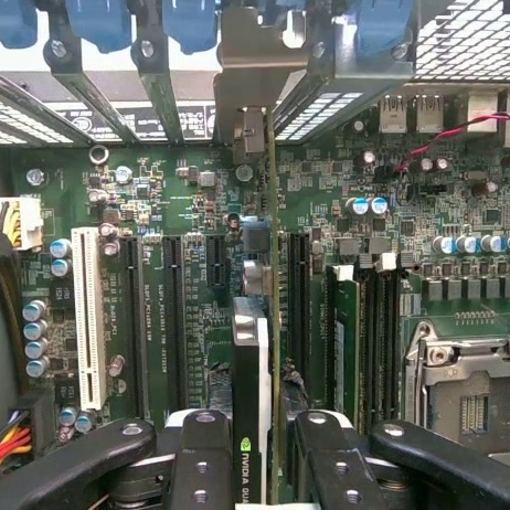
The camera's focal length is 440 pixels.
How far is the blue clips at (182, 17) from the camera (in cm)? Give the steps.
Actual size ≈ 1.1 cm
Endpoints: (163, 17), (216, 17)
Size in pixels = 216 - 163 = 53 px
Depth = focal length × actual size / size in pixels = 440 × 1.1 / 53 = 9.1 cm
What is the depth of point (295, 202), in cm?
21.6
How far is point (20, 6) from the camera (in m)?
0.087
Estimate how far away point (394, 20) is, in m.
0.093
